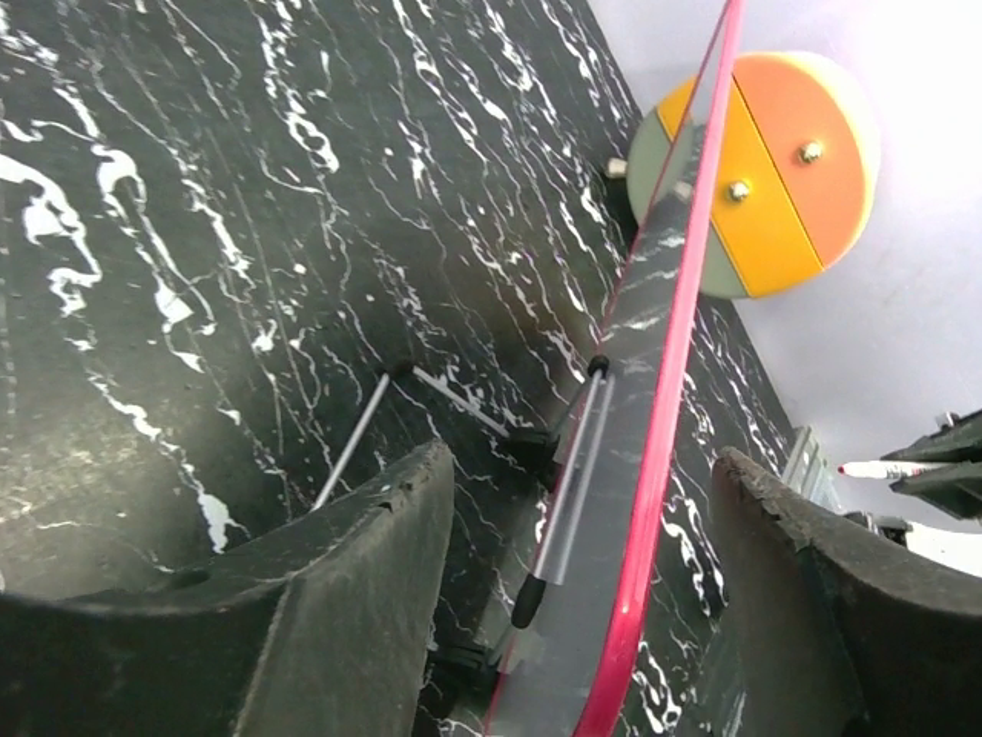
> Which side of the gripper, from the camera's view, would an incorrect description put the marker at (x=866, y=469) on, right or left?
a: left
b: right
a
> Trimming one side off the image so that the marker at (x=866, y=469) is cut out, which side goes, the left or right?
a: left
b: right
b
